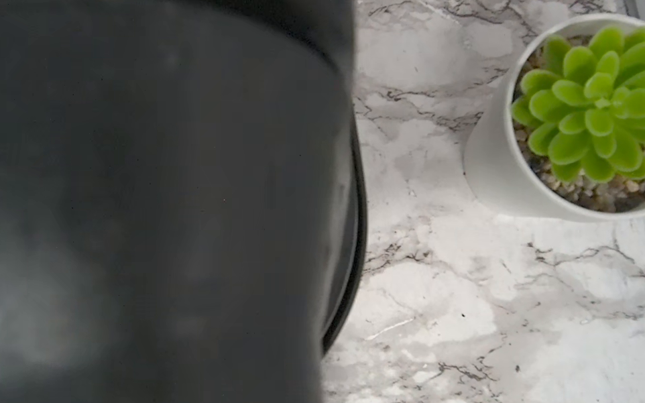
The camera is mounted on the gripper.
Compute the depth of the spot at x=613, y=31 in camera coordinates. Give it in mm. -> About 203 millimeters
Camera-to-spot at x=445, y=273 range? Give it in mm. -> About 297 millimeters
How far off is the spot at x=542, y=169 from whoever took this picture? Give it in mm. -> About 233 millimeters
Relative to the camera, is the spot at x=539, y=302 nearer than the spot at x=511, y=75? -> Nope
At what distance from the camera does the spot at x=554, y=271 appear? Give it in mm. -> About 303 millimeters
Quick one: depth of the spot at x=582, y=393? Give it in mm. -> About 293 millimeters
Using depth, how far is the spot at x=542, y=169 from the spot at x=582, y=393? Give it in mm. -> About 148 millimeters
